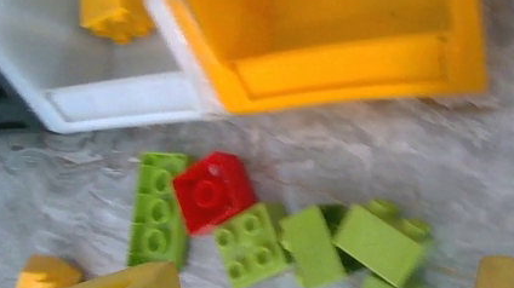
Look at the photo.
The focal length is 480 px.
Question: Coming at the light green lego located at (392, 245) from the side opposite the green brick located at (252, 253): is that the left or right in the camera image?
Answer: right

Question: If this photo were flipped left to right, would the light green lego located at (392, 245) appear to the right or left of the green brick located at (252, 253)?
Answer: left

